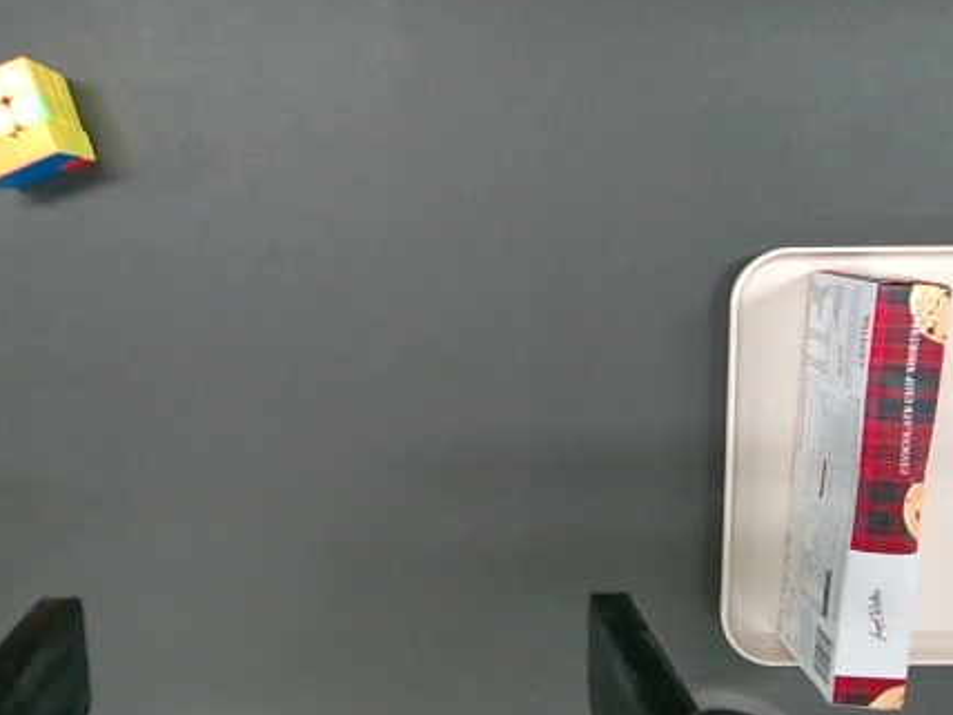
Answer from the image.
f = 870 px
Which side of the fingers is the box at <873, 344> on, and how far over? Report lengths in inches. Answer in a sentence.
The arm's lateral step to align the jaws with the box at <873, 344> is 10.3in to the right.
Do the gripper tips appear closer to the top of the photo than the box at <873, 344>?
No.
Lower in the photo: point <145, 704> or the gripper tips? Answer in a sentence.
Point <145, 704> is lower in the photo.
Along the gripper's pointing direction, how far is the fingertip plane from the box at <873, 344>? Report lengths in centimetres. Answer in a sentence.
Projected onto the approach axis, the distance from the fingertips to the box at <873, 344> comes to 28.3cm.
